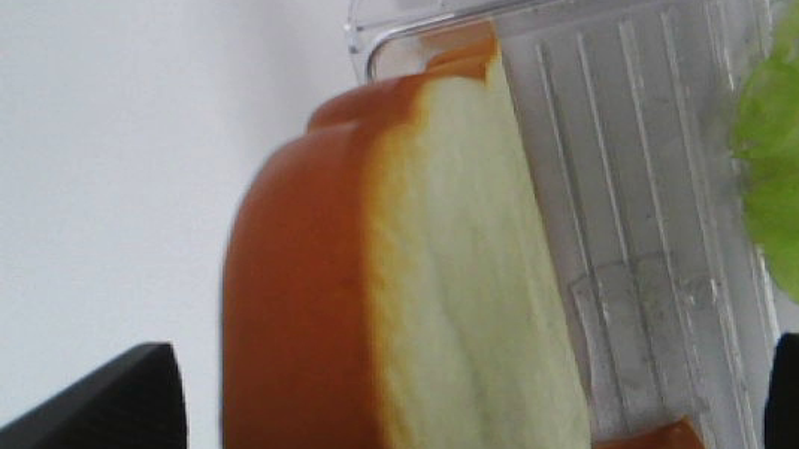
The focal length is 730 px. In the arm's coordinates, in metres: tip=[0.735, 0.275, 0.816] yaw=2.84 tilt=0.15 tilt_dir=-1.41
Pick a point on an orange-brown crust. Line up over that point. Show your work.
Orange-brown crust: pixel (303, 439)
Going straight down, the gripper lands at: (474, 390)
Offset right in the picture: about -0.015 m
Offset up in the picture: about 0.019 m (as if seen from straight overhead; perspective puts the point's pixel below the landing spot)
Picture right, in the arm's axes = (cos(yaw), sin(yaw)) = (cos(2.84), sin(2.84)) = (-0.955, 0.297)
Picture up, in the arm's axes = (-sin(yaw), cos(yaw)) = (-0.297, -0.955)
Move = offset right * picture right + offset up * picture up = -0.015 * (-0.955, 0.297) + 0.019 * (-0.297, -0.955) = (0.009, -0.023) m
Goal = tip + move = (0.735, 0.275) + (0.009, -0.023) = (0.744, 0.252) m
Distance to move = sqrt(0.009^2 + (-0.023)^2) = 0.025 m
Lined up already (within 0.02 m)? 0.025 >= 0.02, so no
